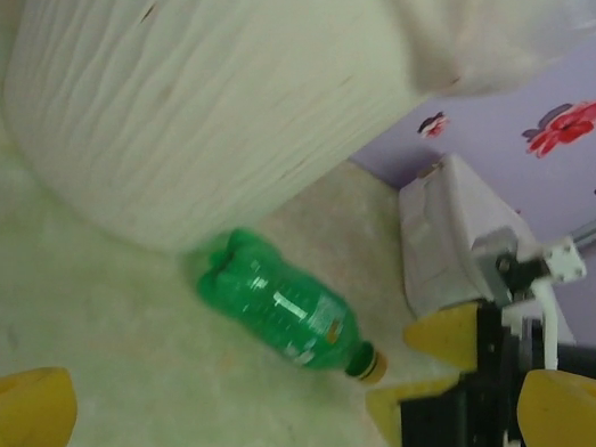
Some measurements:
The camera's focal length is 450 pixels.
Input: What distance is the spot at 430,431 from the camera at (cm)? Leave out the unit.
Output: 23.9
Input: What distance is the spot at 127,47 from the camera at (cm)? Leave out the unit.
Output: 20.8
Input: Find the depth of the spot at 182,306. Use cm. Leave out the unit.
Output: 31.1
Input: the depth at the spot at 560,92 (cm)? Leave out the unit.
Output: 61.0
